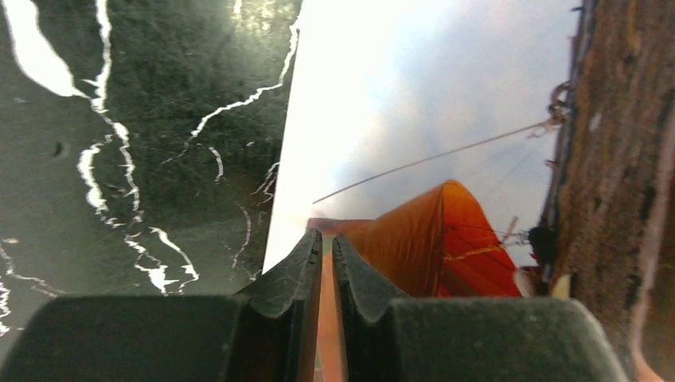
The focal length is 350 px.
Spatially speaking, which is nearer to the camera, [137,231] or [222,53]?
[222,53]

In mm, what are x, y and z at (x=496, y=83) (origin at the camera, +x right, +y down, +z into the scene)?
(72, -48, 148)

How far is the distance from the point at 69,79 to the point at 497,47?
14.3 cm

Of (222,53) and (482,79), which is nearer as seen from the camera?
(222,53)

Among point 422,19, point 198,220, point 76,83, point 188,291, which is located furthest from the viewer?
point 188,291

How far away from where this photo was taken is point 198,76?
0.320 feet

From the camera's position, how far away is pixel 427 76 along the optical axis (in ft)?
0.432

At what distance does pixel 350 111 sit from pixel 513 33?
0.234ft

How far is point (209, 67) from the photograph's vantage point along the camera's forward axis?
0.319 feet

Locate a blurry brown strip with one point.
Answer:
[613, 175]

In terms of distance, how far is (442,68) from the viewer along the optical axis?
0.131m

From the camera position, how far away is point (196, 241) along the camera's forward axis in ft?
0.472

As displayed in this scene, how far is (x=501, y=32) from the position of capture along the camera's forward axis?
131 mm

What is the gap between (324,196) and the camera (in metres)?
0.158

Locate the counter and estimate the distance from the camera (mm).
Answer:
(159, 119), 101 mm

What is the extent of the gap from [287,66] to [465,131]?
9.5cm

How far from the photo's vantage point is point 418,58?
0.408ft

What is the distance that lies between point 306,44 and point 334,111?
1.13 inches

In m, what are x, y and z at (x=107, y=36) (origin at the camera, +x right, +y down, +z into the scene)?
(-0.054, -0.038, 0.081)
